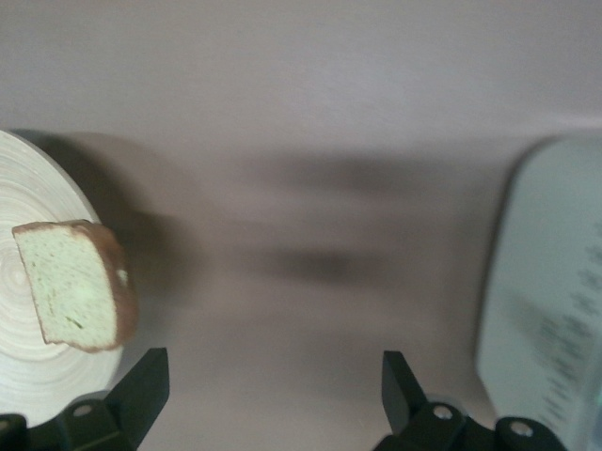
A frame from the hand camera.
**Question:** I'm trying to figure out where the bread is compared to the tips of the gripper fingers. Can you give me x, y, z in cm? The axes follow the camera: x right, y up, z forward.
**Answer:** (-17.7, 3.4, 13.1)

